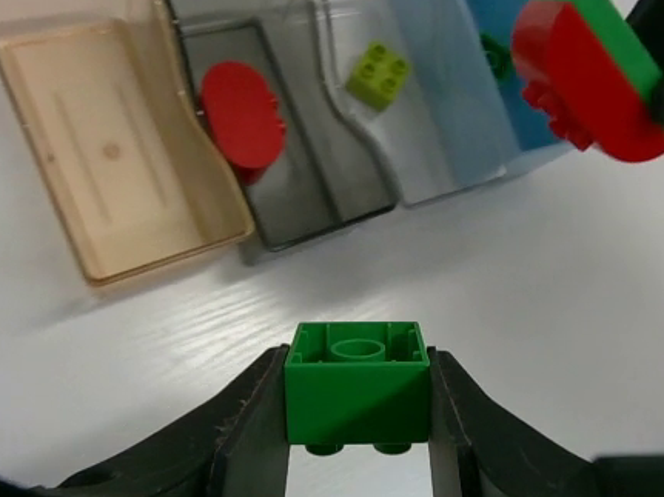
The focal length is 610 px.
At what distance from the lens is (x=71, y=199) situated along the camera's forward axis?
0.339 meters

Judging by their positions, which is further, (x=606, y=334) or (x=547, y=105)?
(x=606, y=334)

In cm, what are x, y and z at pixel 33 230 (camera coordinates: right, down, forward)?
(-15.5, -0.9, 32.9)

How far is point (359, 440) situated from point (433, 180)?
30.8 centimetres

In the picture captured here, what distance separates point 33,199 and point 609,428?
404 mm

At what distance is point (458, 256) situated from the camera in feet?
1.348

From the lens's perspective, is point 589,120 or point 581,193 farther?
point 581,193

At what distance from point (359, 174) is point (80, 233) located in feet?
0.508

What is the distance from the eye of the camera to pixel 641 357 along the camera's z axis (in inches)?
17.58

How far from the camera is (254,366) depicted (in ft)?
0.431

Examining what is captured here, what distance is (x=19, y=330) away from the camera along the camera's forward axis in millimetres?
316

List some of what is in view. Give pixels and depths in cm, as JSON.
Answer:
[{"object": "small dark green lego", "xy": [358, 385], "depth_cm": 12.8}]

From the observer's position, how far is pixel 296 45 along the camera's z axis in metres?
0.405

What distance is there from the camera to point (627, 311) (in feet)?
1.482

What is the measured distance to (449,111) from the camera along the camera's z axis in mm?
407

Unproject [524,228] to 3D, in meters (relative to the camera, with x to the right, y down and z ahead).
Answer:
(0.142, -0.015, 0.435)

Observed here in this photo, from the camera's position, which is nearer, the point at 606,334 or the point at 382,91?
the point at 382,91

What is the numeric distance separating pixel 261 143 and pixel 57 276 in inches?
5.04
